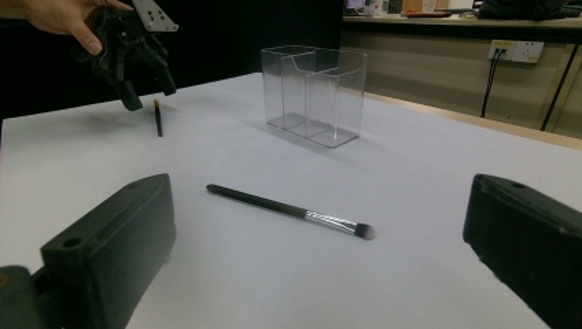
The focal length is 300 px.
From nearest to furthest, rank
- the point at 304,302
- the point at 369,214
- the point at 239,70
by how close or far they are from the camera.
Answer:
the point at 304,302, the point at 369,214, the point at 239,70

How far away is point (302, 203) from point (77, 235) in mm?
208

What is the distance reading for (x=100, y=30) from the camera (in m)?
0.39

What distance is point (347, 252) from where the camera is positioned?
0.21 meters

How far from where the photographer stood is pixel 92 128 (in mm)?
429

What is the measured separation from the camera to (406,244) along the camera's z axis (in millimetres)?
211

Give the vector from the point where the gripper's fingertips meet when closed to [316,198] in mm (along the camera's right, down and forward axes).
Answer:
(14, 24, 153)

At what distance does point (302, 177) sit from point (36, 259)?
8.53 inches

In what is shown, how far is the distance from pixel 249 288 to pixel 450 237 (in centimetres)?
14.7

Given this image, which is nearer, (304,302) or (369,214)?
(304,302)

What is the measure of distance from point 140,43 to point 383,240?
16.57 inches

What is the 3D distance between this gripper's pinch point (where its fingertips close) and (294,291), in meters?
0.10

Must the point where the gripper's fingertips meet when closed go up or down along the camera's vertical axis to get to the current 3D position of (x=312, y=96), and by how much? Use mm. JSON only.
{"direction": "up", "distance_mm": 84}

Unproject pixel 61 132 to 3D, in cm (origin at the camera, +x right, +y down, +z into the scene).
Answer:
(-32.5, -4.5, 41.9)

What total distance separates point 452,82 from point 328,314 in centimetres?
145.4

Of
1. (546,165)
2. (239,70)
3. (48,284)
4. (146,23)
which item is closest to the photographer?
(48,284)

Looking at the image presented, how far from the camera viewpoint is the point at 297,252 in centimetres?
20.8

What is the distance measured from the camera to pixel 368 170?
0.997 ft

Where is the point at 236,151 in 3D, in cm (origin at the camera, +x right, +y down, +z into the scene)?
(-6.3, -1.5, 35.0)

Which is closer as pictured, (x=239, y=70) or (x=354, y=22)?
(x=239, y=70)

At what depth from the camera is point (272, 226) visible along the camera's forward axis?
0.763ft

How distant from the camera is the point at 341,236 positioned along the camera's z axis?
0.22m

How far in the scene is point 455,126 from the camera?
397 mm

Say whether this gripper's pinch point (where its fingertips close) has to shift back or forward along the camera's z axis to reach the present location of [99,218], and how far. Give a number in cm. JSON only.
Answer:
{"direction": "back", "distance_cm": 4.8}

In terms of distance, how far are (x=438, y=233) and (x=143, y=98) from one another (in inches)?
21.41

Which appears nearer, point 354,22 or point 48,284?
point 48,284

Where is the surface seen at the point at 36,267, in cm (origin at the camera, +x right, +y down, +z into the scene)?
(-17.3, 7.1, 20.2)
